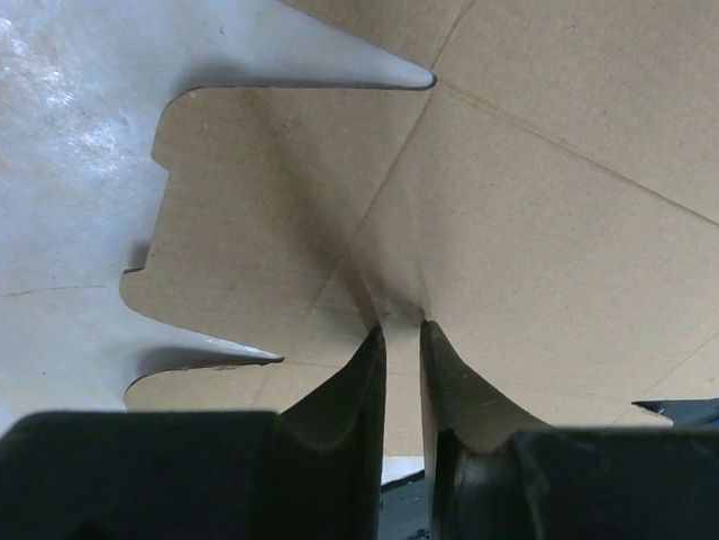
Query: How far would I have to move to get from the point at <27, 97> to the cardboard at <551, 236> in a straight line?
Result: About 123 mm
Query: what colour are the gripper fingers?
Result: dark grey to black
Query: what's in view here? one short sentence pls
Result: A flattened piece of cardboard with cut flaps and fold lines on a pale, shiny surface, with two dark gripper fingers at the bottom.
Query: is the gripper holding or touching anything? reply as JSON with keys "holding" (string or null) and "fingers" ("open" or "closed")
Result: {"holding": null, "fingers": "open"}
